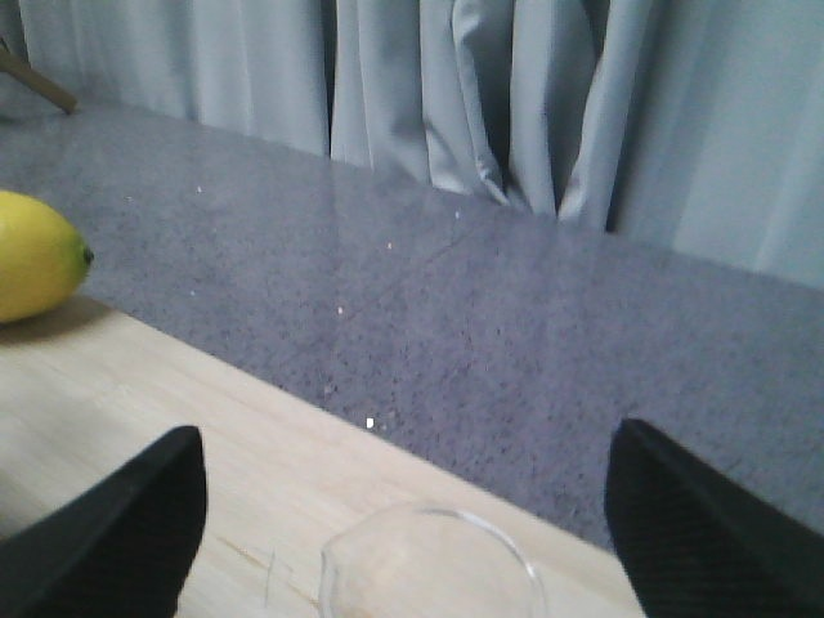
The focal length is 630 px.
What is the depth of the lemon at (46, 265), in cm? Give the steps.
Real span ≈ 5.0 cm
Edges: (46, 205), (46, 309)
Span in pixels = 309 - 205 = 104 px
Distance from the camera = focal length * real span / span in pixels = 630 * 5.0 / 104 = 30.3 cm
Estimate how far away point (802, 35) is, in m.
0.415
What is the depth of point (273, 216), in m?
0.505
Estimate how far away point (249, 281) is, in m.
0.410
